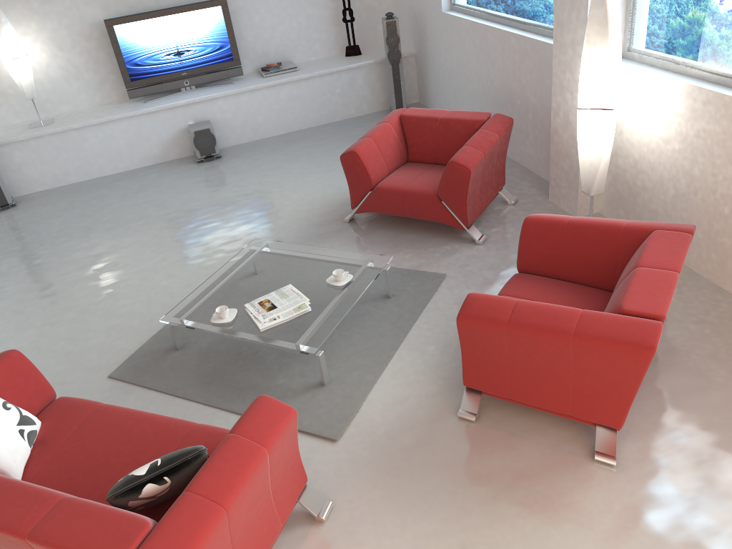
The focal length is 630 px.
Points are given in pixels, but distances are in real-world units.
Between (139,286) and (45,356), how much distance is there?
91cm

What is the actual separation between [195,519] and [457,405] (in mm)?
1686

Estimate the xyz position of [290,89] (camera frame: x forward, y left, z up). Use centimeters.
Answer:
(755, 90, 220)

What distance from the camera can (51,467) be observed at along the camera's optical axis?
2.95 meters

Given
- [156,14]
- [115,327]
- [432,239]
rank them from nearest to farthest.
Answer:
1. [115,327]
2. [432,239]
3. [156,14]

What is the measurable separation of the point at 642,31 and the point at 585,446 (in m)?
2.85

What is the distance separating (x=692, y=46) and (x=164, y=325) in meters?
3.93

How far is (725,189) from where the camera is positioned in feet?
12.5

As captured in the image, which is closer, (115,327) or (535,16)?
(115,327)

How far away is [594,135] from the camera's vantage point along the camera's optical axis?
4.21 metres

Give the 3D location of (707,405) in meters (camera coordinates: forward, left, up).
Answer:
(3.25, -1.75, -0.67)

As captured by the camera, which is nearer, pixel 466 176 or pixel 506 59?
pixel 466 176

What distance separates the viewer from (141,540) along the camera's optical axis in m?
2.14

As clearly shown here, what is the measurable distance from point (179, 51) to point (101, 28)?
870mm

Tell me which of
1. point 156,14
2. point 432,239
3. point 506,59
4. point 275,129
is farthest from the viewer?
point 275,129

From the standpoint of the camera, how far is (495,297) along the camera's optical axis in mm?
3106

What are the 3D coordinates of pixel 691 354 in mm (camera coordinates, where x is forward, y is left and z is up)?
(3588, -1843, -451)

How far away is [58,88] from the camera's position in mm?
7284

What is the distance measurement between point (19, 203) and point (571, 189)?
18.8ft

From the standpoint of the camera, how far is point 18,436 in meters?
2.97

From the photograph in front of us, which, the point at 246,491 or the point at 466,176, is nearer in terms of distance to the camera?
the point at 246,491

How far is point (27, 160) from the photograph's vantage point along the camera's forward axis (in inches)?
275

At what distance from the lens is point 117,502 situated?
2359mm
